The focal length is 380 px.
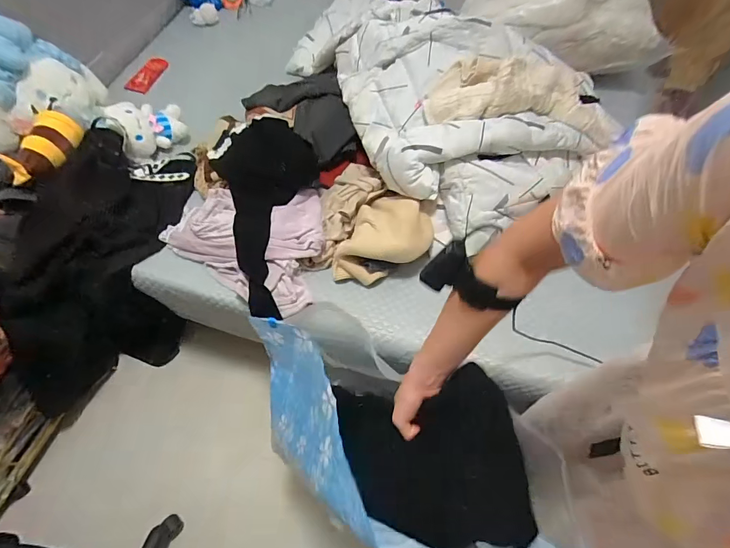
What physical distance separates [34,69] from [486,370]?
1513mm

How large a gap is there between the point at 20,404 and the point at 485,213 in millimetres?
1453

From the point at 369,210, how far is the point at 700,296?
83.9cm

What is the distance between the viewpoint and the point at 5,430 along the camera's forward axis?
113.2 centimetres

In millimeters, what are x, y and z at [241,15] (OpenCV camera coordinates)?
(-577, -1204, 1789)

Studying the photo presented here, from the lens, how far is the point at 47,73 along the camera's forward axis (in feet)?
3.758

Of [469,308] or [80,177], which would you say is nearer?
[469,308]

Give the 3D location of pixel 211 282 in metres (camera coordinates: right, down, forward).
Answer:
(-0.413, 0.022, 1.030)

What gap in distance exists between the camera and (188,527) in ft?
3.768

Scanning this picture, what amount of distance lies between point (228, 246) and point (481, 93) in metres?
0.777

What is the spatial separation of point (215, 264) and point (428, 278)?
28.85 inches

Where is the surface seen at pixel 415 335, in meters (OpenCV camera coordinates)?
(0.126, 0.155, 0.964)

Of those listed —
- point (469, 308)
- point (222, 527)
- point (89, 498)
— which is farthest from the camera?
point (89, 498)

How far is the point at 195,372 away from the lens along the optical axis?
1.429 meters

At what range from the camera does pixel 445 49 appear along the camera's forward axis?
107.0 cm

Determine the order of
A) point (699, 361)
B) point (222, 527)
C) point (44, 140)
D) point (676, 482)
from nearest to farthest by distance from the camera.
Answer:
point (699, 361) < point (676, 482) < point (44, 140) < point (222, 527)

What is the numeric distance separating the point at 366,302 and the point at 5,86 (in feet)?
3.756

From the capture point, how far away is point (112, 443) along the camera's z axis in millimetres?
1378

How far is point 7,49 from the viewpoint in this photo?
104.3cm

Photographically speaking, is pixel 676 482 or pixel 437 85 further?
pixel 437 85

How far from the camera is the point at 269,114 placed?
126.1 centimetres

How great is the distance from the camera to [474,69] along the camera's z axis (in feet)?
3.365

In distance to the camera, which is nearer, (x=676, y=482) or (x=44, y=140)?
(x=676, y=482)
